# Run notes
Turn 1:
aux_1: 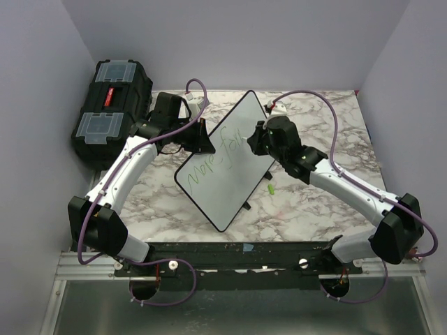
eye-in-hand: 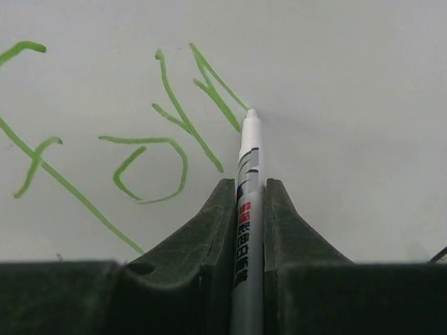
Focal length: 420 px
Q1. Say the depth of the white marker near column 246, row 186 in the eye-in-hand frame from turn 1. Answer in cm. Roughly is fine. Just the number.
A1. 14

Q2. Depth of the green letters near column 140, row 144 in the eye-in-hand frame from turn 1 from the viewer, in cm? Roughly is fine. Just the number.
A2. 18

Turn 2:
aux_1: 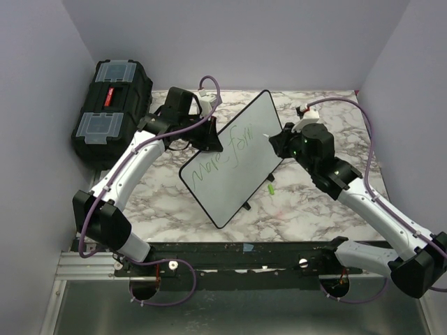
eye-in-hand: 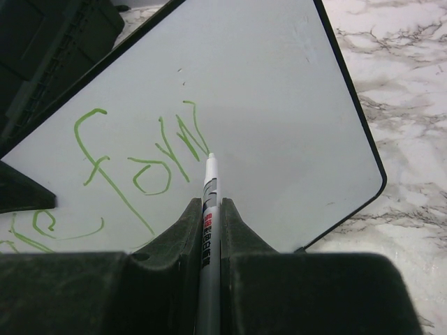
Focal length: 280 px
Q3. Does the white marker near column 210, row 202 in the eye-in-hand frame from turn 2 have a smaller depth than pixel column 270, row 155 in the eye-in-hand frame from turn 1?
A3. yes

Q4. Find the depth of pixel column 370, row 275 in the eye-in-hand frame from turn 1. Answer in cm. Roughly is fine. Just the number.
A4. 3

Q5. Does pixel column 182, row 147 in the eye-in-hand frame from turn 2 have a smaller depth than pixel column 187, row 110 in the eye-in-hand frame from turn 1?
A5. no

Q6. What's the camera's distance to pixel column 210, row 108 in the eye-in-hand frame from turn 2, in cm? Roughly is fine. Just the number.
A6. 21

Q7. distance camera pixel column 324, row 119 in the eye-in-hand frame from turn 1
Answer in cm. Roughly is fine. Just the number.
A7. 20

